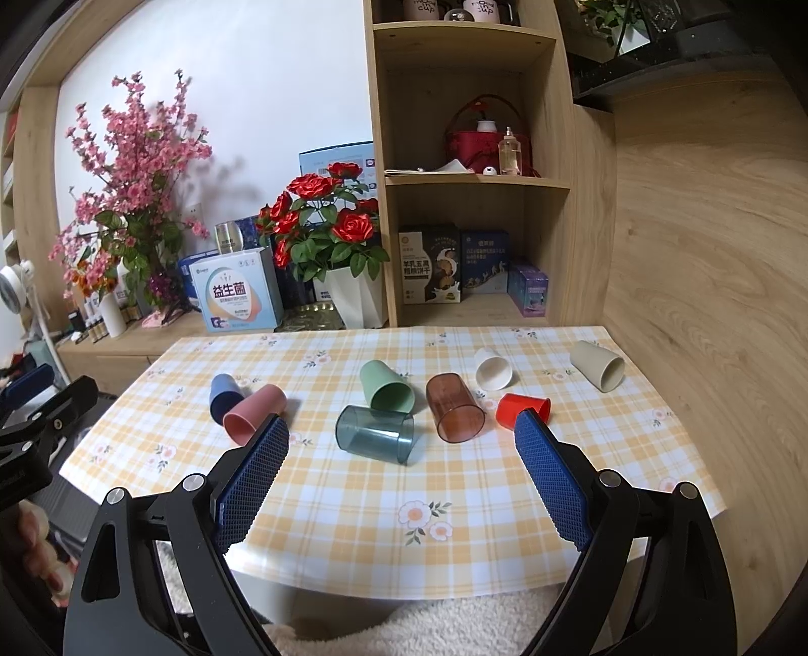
**Question:** From the camera, how far is the beige cup at (598, 365)?
[1] 47 centimetres
[2] 445 centimetres
[3] 210 centimetres
[4] 99 centimetres
**Answer:** [1] 47 centimetres

**Question:** Find which of the pink cup at (253, 414) and the white cup at (492, 369) lies farther from the camera.
[1] the white cup
[2] the pink cup
**Answer:** [1] the white cup

**Question:** Which is the more faraway one, the brown cup at (454, 407) or the blue cup at (224, 398)?
[1] the brown cup
[2] the blue cup
**Answer:** [2] the blue cup

**Question:** 4 centimetres of clearance, enough for the brown cup at (454, 407)?
[1] No
[2] Yes
**Answer:** [1] No

**Question:** How far off is the red cup at (509, 408) from whoever took this picture?
[1] 41 centimetres
[2] 23 centimetres
**Answer:** [1] 41 centimetres

**Question:** What's the range from the camera to the table at (353, 510)?
[1] 33 centimetres
[2] 57 centimetres
**Answer:** [1] 33 centimetres

